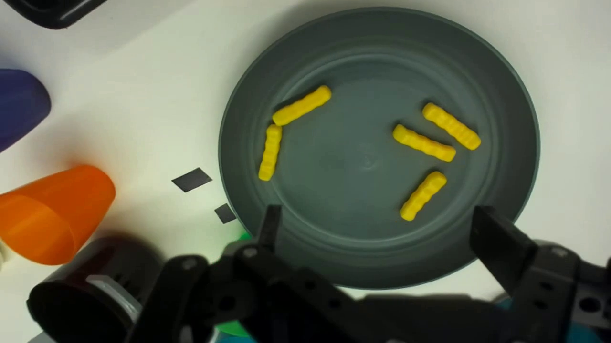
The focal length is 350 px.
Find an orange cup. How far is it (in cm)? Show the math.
Location: (54, 210)
Edges: (44, 178), (73, 256)
Size in pixels = √((73 − 44)² + (256 − 178)²) = 83 px
True size ≈ 7.6 cm
Depth = focal length × true size ÷ size in pixels = 350 × 7.6 ÷ 83 = 32.0 cm
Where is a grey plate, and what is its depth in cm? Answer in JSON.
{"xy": [395, 57], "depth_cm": 27.1}
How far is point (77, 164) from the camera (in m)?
0.367
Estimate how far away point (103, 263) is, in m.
0.355
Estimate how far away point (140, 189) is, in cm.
37.1
